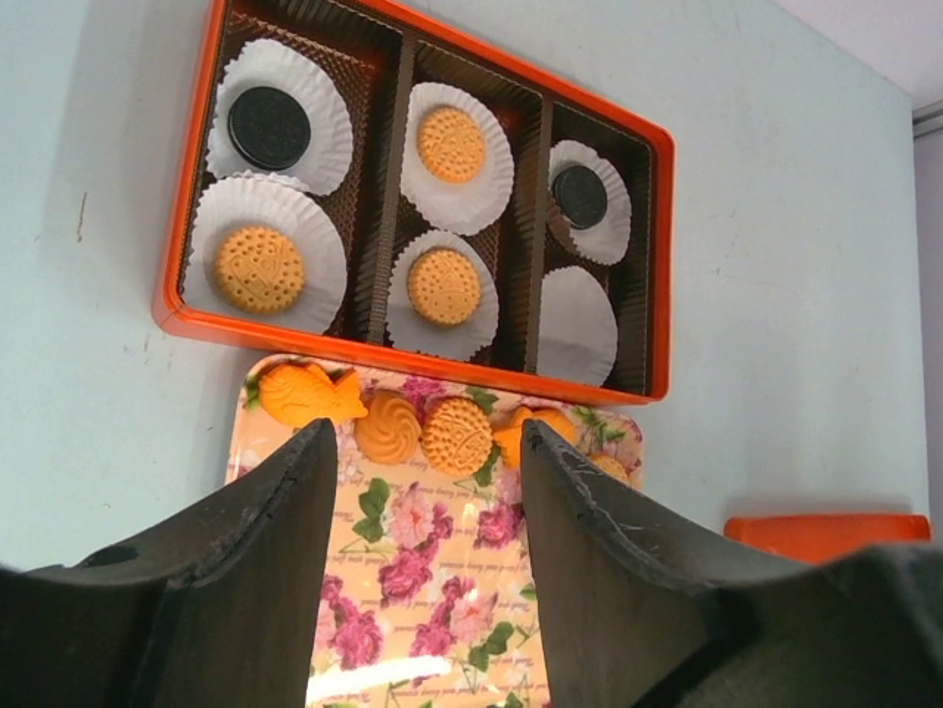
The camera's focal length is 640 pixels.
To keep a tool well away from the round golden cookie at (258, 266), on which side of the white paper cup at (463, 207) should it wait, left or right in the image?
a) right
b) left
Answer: a) right
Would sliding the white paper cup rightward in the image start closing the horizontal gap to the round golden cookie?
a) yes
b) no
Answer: b) no
